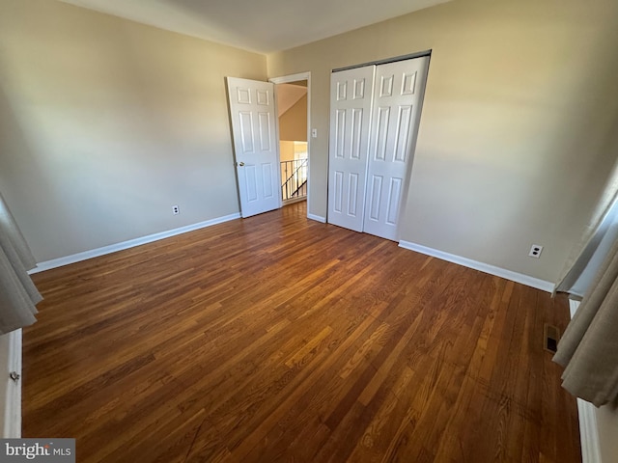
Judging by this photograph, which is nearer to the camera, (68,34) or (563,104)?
(563,104)

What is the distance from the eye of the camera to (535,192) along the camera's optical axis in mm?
2023

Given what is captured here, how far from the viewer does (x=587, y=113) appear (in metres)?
1.72

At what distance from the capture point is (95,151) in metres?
2.51

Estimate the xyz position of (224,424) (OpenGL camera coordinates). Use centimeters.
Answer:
(-41, -94, -117)

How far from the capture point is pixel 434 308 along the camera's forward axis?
6.31 ft

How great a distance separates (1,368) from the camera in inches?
48.1

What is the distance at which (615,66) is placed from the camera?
159cm

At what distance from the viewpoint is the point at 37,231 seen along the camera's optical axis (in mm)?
2348

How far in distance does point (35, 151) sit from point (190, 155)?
4.58 ft

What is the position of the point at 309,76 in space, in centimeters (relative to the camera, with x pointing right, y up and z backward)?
(1, 205, -319)

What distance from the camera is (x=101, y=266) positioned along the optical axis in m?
2.52

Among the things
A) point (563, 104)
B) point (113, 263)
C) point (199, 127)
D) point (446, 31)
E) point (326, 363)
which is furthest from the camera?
point (199, 127)

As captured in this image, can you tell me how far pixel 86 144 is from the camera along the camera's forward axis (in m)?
2.45

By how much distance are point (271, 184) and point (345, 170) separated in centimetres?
143

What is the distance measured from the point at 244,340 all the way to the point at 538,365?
1825mm

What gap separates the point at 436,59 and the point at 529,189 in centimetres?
141

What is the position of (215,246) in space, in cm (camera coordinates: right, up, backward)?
(-115, -18, -297)

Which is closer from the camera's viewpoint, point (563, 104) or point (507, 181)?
point (563, 104)

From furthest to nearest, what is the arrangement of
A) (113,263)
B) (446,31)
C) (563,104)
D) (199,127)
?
1. (199,127)
2. (113,263)
3. (446,31)
4. (563,104)

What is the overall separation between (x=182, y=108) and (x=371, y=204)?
8.71 ft

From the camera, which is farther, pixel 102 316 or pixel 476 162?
pixel 476 162

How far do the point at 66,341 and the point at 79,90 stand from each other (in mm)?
2272
